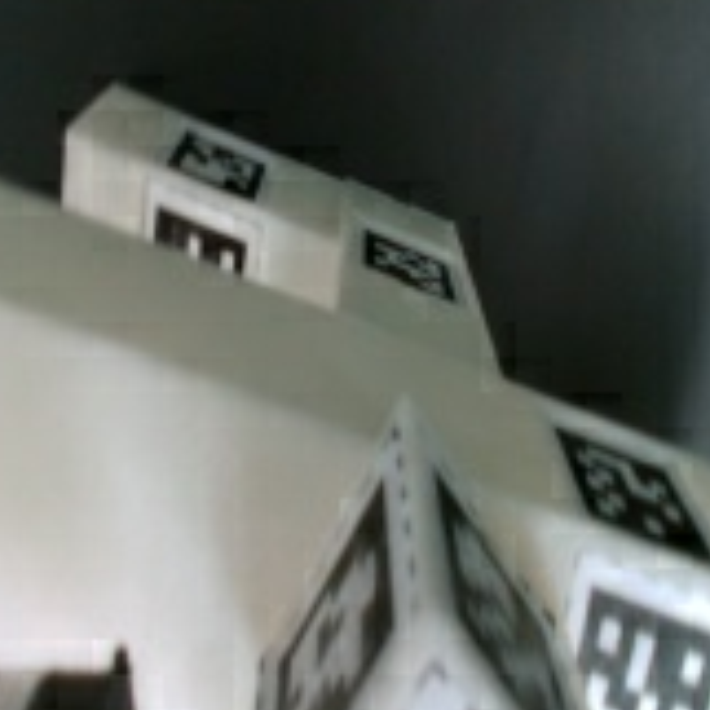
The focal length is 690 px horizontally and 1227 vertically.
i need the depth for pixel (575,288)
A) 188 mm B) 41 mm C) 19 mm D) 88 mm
A
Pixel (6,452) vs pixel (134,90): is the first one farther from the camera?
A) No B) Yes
A
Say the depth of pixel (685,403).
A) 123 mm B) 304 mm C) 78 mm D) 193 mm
D
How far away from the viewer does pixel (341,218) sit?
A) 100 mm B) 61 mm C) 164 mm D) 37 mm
C
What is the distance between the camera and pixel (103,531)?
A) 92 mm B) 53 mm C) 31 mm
A
